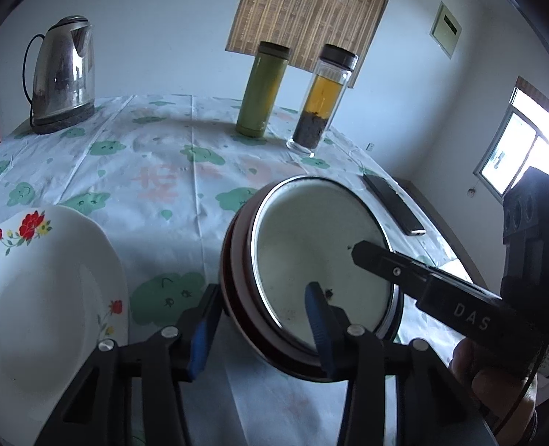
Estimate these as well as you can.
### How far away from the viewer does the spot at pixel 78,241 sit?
11.5 centimetres

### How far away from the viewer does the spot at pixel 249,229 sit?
10.6 centimetres

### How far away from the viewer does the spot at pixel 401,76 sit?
170.0 centimetres

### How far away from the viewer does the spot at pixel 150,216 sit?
19.5 centimetres

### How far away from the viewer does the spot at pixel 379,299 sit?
13.6 centimetres

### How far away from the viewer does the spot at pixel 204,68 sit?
128.9 centimetres

